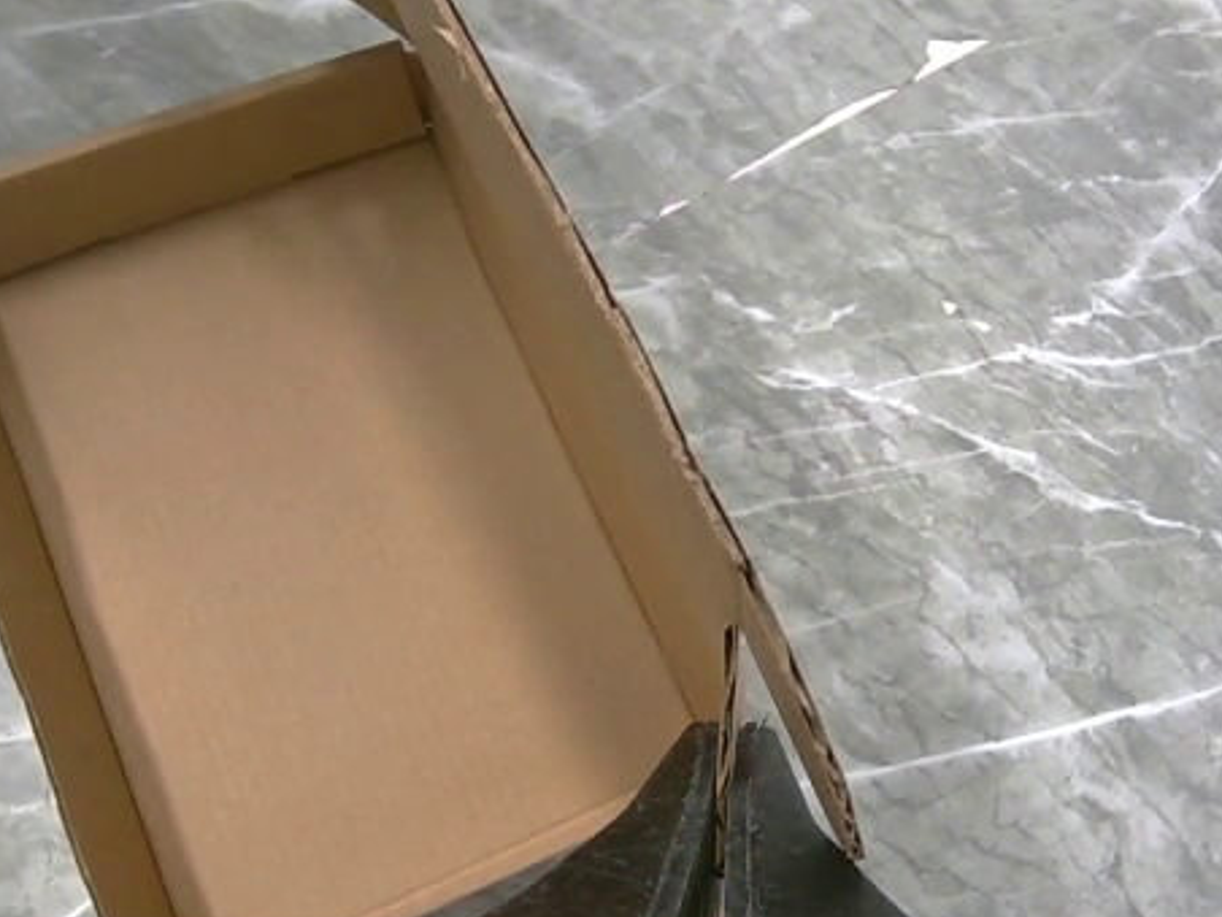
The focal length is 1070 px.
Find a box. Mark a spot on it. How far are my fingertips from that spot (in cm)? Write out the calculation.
Where the fingertips would meet: pixel (728, 751), depth: about 14.9 cm
Box: pixel (363, 572), depth: about 26.3 cm
Ahead = object depth - fingertip depth = 26.3 - 14.9 = 11.4 cm
Right of the fingertips: about -9.5 cm
Down from the fingertips: about -3.0 cm
Straight-line distance = sqrt(ahead^2 + right^2 + down^2) = sqrt(11.4^2 + (-9.5)^2 + (-3.0)^2) = 15.1 cm
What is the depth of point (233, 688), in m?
0.253
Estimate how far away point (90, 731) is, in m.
0.242
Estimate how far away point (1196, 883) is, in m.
0.272
